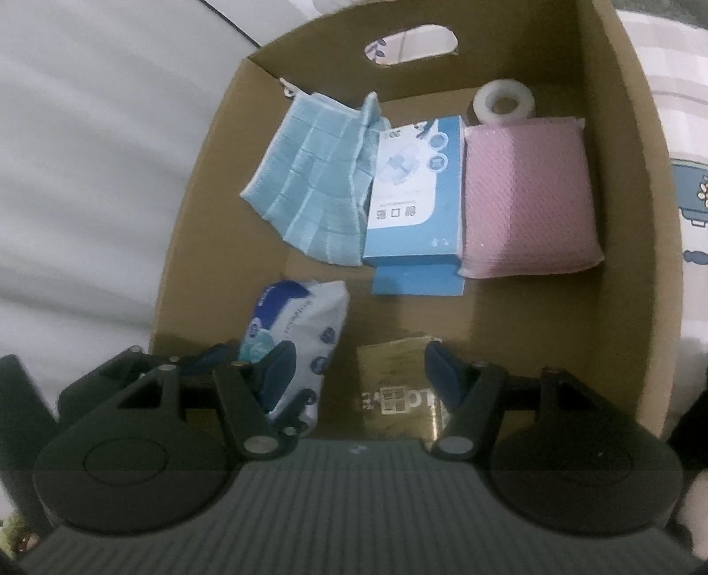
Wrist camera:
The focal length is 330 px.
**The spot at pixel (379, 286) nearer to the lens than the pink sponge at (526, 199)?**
No

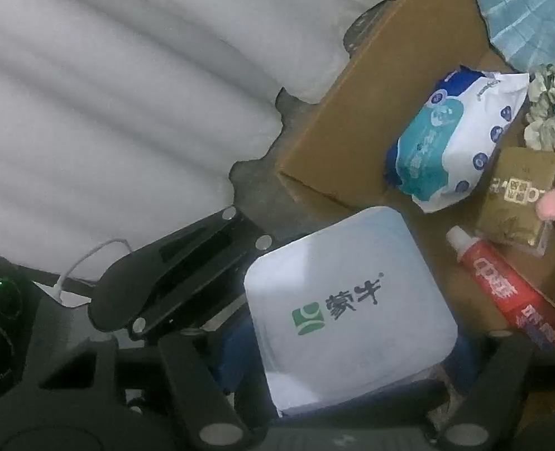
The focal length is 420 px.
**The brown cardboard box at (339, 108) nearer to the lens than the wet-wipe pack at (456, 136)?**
No

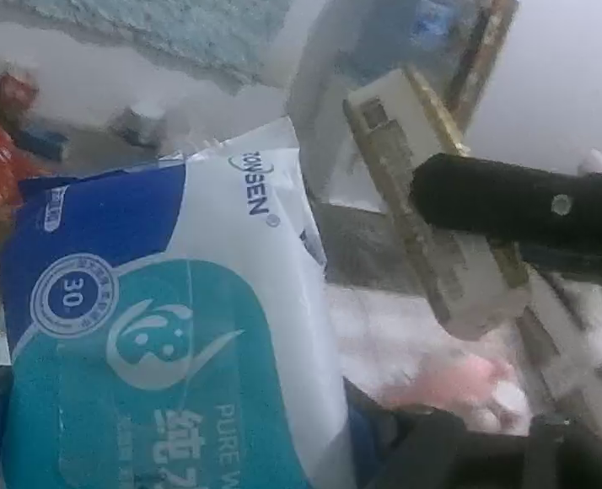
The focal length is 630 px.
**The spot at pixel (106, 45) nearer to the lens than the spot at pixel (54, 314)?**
No

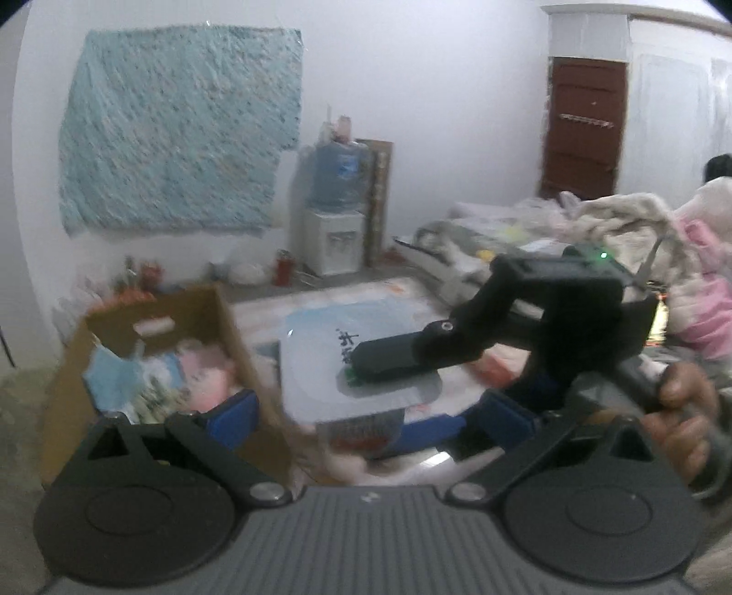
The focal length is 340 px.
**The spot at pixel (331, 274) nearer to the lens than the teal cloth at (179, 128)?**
No

